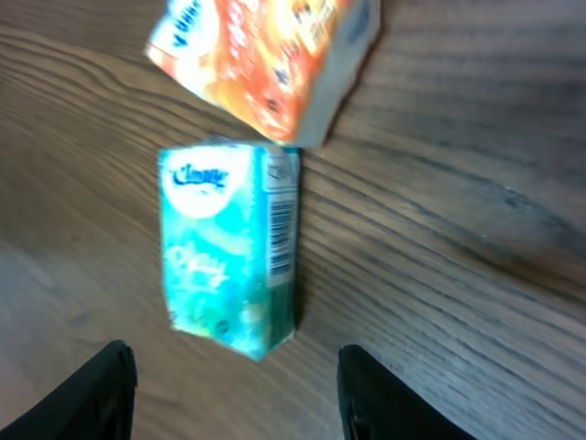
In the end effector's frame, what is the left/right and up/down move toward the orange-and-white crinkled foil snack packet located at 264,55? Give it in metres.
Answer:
0.005 to the right; 0.066 up
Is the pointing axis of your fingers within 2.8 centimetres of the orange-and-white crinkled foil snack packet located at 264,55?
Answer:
nope
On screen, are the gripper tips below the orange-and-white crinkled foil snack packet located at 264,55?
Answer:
yep
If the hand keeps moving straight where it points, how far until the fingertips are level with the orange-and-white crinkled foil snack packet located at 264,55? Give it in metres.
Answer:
0.051
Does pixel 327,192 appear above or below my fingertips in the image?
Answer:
above
